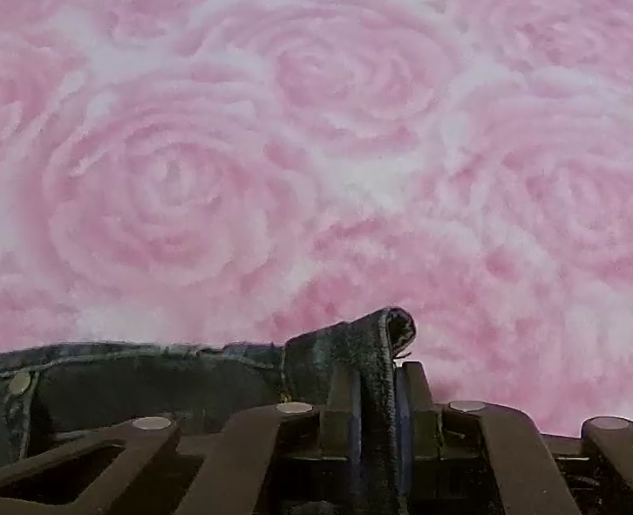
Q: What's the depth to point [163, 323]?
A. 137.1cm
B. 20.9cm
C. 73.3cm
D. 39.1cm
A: B
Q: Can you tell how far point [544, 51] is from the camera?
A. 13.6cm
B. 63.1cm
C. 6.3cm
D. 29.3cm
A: D
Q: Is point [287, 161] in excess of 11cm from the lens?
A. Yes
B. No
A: A
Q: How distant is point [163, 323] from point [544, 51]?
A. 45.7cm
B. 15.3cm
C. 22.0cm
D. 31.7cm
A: C
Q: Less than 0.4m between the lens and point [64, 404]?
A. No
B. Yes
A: B
